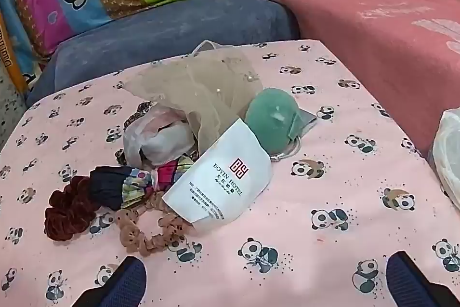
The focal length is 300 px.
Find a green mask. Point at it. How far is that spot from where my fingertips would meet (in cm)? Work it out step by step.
Where the fingertips would meet: at (263, 246), depth ≈ 13.1 cm
Green mask: at (275, 119), depth ≈ 31.4 cm
Forward = object depth − fingertip depth = 31.4 − 13.1 = 18.3 cm
Right of the fingertips ≈ 1.3 cm
Down from the fingertips ≈ -8.8 cm
Distance = √(forward² + right² + down²) = √(18.3² + 1.3² + (-8.8)²) = 20.3 cm
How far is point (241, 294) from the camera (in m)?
0.227
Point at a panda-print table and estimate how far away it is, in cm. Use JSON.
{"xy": [263, 289], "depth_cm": 22.8}
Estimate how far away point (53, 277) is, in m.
0.235
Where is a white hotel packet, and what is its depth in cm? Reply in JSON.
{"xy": [222, 184], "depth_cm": 26.9}
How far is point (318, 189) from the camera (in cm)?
29.7
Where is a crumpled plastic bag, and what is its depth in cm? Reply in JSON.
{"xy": [156, 140], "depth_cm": 28.9}
